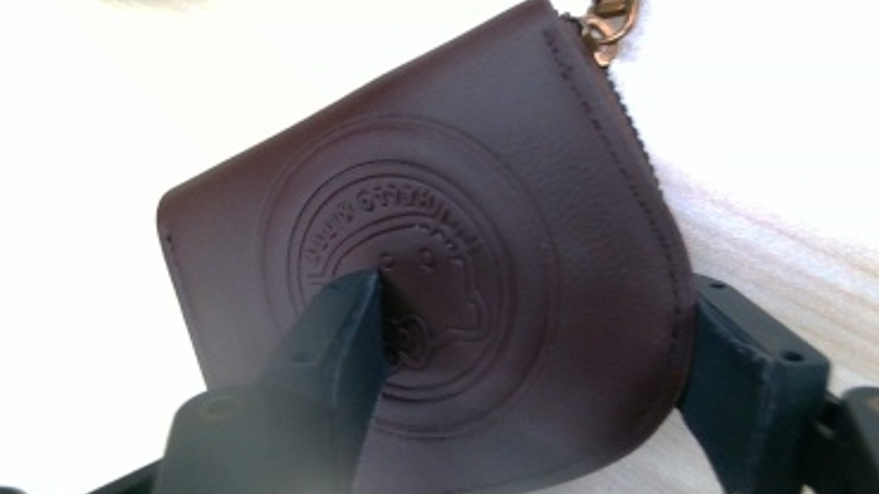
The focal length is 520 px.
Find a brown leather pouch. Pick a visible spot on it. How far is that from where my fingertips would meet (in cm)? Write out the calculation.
Where the fingertips would meet: pixel (515, 305), depth ≈ 11.2 cm
Brown leather pouch: pixel (466, 181), depth ≈ 9.4 cm
Ahead = object depth − fingertip depth = 9.4 − 11.2 = -1.8 cm
Right of the fingertips ≈ -1.0 cm
Down from the fingertips ≈ -2.4 cm
Distance = √(ahead² + right² + down²) = √((-1.8)² + (-1.0)² + (-2.4)²) = 3.2 cm
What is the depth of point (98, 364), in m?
0.160
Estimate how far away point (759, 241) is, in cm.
11.0
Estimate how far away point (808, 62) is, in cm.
10.1
